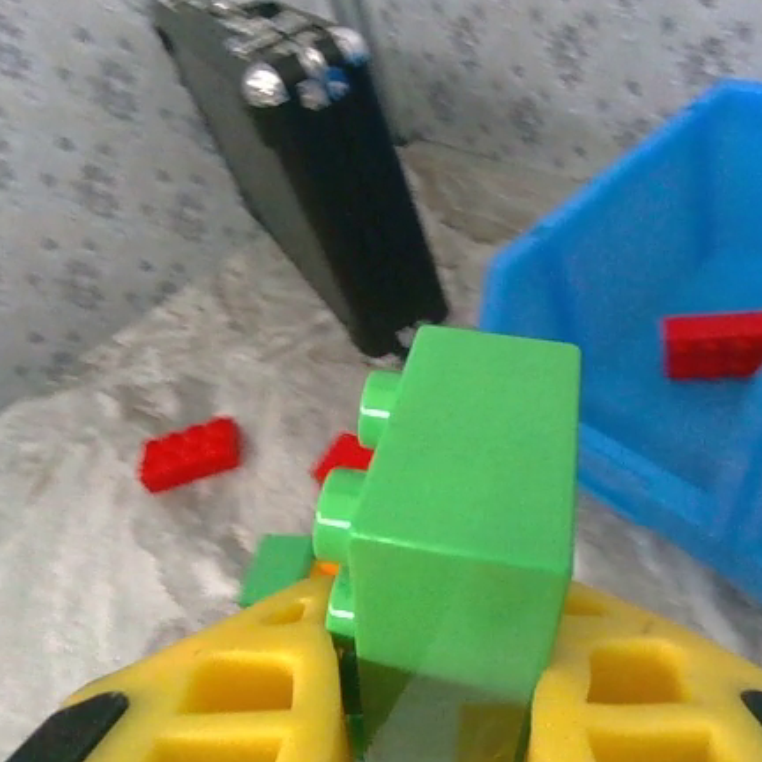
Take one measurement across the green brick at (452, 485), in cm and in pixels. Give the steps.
True size: about 3.7 cm
Opposite edges: (423, 675), (476, 332)
Apparent size = sqrt((476 - 423)^2 + (675 - 332)^2) = 347 px
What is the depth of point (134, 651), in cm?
36.9
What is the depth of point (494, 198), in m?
0.599
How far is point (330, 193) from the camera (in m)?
0.372
